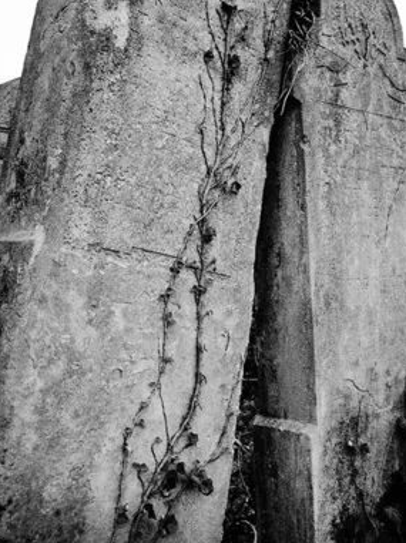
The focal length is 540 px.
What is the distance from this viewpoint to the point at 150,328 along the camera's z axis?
6.82 feet

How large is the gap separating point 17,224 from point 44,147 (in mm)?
285

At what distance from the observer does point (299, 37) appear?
2.57m

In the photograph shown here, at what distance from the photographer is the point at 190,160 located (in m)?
2.21

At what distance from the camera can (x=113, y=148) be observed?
78.2 inches

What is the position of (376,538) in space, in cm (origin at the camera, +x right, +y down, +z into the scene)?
(76, 115, 245)

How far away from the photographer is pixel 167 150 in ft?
7.02

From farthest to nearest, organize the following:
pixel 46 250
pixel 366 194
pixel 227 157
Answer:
pixel 366 194, pixel 227 157, pixel 46 250

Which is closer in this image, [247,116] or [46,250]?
[46,250]

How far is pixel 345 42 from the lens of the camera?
9.06ft

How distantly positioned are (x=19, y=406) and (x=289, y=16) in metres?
2.20

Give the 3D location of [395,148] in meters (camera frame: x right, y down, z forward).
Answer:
(1.07, -0.68, 2.93)

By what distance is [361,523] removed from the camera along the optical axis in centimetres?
245

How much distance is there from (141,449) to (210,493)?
355 millimetres

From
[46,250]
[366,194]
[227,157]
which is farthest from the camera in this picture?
[366,194]

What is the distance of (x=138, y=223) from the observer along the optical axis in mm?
2050

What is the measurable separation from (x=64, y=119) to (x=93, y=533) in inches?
55.7

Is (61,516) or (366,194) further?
(366,194)

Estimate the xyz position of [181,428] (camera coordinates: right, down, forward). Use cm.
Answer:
(-8, 60, 215)

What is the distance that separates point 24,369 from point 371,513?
169 centimetres

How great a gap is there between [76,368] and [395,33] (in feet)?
8.68

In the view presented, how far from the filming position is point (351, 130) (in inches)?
107

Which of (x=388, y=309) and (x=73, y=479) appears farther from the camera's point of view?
(x=388, y=309)
